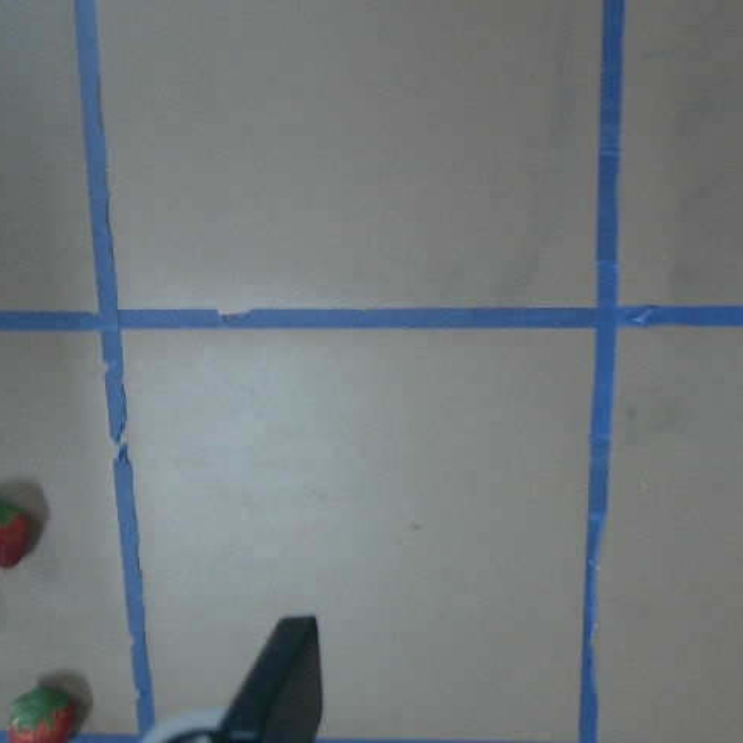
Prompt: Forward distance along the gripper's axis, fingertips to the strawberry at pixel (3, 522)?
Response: 18.8 cm

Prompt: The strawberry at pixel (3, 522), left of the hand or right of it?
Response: Left

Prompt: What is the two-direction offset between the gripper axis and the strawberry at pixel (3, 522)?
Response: Left 24.9 cm, down 3.6 cm

